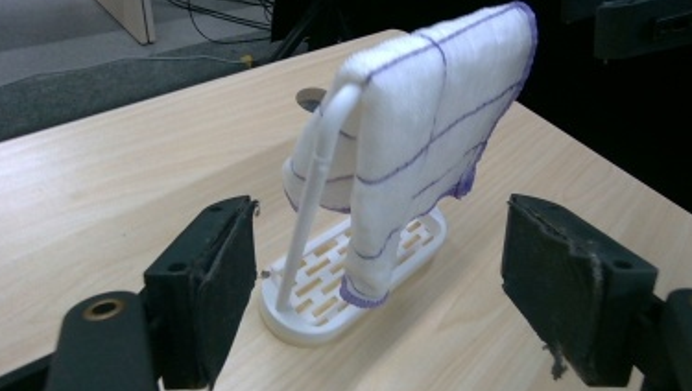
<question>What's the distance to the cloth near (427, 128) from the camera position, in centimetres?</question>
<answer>16.5 centimetres</answer>
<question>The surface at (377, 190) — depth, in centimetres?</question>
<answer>16.3 centimetres</answer>
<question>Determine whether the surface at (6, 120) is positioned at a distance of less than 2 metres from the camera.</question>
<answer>yes</answer>
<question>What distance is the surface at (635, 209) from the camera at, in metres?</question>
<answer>0.443 metres</answer>
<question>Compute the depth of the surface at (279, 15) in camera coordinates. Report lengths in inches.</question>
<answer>55.8 inches</answer>
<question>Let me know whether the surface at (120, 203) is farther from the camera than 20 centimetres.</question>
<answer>yes</answer>
